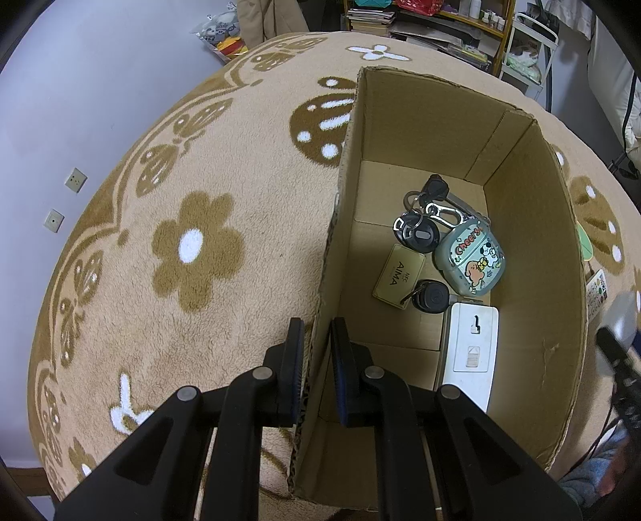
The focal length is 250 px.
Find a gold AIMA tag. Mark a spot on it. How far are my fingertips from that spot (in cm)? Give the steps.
Where the fingertips would meet: pixel (316, 326), depth ≈ 13.1 cm
Gold AIMA tag: pixel (399, 277), depth ≈ 18.8 cm
Ahead = object depth − fingertip depth = 18.8 − 13.1 = 5.7 cm
Right of the fingertips ≈ 6.5 cm
Down from the fingertips ≈ -2.3 cm
Distance = √(ahead² + right² + down²) = √(5.7² + 6.5² + (-2.3)²) = 8.9 cm
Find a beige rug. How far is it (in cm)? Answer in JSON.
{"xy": [192, 248], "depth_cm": 21.9}
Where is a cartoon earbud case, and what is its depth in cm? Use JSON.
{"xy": [471, 257], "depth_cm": 16.1}
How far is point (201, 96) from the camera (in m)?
0.331
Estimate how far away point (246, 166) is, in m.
0.240
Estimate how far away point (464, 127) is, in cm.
14.7
